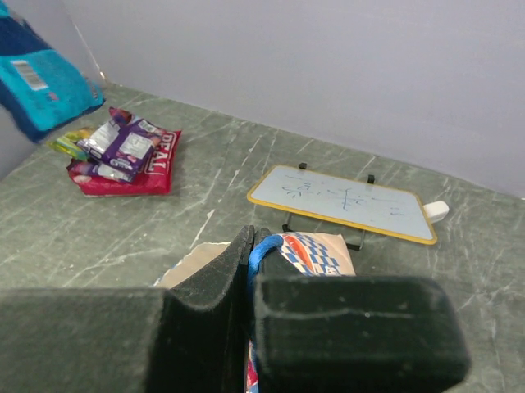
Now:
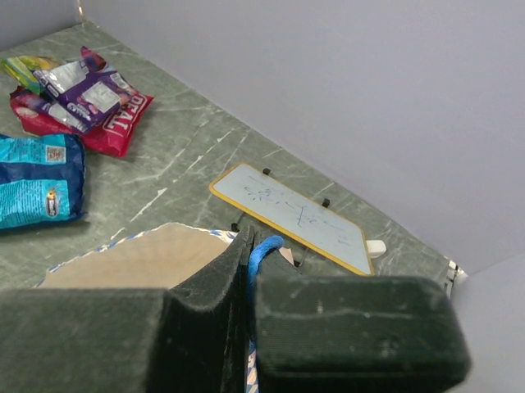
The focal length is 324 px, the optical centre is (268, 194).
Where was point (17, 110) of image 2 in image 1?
[75, 179]
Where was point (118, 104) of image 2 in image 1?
[152, 147]
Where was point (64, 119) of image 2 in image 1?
[112, 175]
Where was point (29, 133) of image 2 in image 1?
[89, 196]
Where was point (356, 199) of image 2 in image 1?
[403, 166]
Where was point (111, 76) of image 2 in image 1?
[140, 124]
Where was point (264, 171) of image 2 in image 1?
[300, 166]
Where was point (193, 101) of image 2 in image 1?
[217, 122]
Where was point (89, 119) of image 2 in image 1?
[131, 168]
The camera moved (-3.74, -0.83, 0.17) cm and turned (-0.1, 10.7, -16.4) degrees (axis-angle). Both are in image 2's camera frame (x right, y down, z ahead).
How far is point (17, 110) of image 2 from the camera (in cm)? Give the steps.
Match in image 1: (75, 179)
Lens distortion: small
Without the rotation = (75, 179) rotated by (0.1, -10.7, 16.4) degrees = (-3, 105)
Parallax in x = -3 − 17 = -20 px
Pixels from centre = -3 − 268 = -271 px
Depth = (focal length × move right − pixels from centre × move ahead) / parallax = (324 × (-3.74) − (-271) × 0.17) / (-20) = (-1211.76 − (-46.07)) / (-20) = -1165.69 / (-20) = 58.3 cm
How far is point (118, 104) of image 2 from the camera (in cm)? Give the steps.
Match in image 1: (152, 147)
Lens distortion: small
Without the rotation = (152, 147) rotated by (0.1, -10.7, 16.4) degrees = (99, 100)
Parallax in x = 99 − 118 = -19 px
Pixels from centre = 99 − 268 = -169 px
Depth = (focal length × move right − pixels from centre × move ahead) / parallax = (324 × (-3.74) − (-169) × 0.17) / (-19) = (-1211.76 − (-28.73)) / (-19) = -1183.03 / (-19) = 62.3 cm
